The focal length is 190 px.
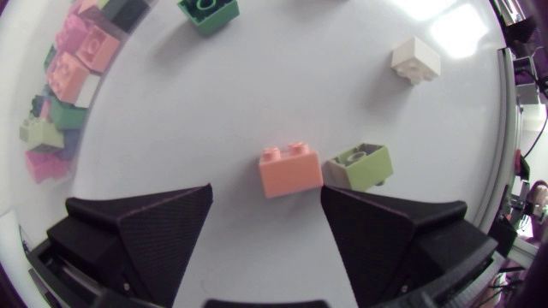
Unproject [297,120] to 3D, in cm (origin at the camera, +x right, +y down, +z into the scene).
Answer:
(2.1, -1.3, 12.8)

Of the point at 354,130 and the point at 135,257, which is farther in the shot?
the point at 354,130

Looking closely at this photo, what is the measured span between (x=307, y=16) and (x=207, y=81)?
90mm

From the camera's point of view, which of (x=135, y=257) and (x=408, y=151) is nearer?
(x=135, y=257)

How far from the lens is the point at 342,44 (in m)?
0.126

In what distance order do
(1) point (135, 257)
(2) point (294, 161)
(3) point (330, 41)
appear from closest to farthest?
(1) point (135, 257), (2) point (294, 161), (3) point (330, 41)

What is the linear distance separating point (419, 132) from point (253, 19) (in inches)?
6.53

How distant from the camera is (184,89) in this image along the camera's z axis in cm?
12.7

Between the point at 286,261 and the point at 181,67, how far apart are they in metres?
0.171

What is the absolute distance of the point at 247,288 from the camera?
0.442 ft

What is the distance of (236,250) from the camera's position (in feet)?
0.435

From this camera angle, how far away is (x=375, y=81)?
12.8 centimetres

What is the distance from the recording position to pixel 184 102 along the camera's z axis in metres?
0.127

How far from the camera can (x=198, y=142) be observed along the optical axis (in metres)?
0.129

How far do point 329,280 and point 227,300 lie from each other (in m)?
0.098

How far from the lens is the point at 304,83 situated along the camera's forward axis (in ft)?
0.418

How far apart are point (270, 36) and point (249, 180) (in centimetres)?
10.4

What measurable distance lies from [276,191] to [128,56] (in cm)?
16.0

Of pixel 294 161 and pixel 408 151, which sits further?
pixel 408 151

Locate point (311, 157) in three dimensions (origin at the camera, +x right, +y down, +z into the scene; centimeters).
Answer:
(2.3, 0.9, 9.8)

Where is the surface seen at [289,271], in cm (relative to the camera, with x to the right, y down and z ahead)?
(2.0, 11.0, 13.4)

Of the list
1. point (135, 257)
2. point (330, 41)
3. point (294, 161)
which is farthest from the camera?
point (330, 41)

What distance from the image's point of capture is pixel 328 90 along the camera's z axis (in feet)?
0.419
